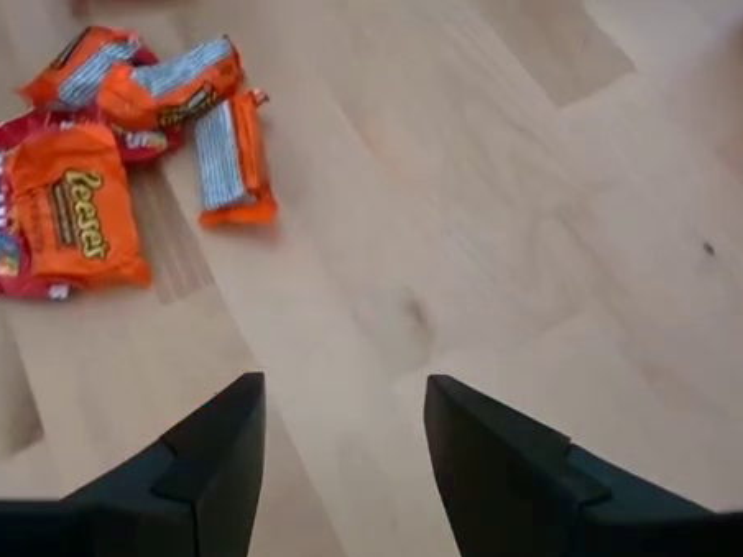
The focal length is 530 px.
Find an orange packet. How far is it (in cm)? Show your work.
Pixel: (239, 202)
Opposite edges: (230, 98), (240, 225)
Span in pixels = sqrt((240 - 230)^2 + (225 - 98)^2) = 127 px
Real span: about 6.2 cm
Depth = focal length * real span / span in pixels = 530 * 6.2 / 127 = 25.9 cm
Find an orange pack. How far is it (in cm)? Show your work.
Pixel: (68, 174)
Opposite edges: (55, 132), (93, 286)
Span in pixels = sqrt((93 - 55)^2 + (286 - 132)^2) = 159 px
Real span: about 7.1 cm
Depth = focal length * real span / span in pixels = 530 * 7.1 / 159 = 23.7 cm
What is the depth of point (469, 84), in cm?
26.4
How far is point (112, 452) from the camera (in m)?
0.22
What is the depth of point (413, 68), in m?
0.27
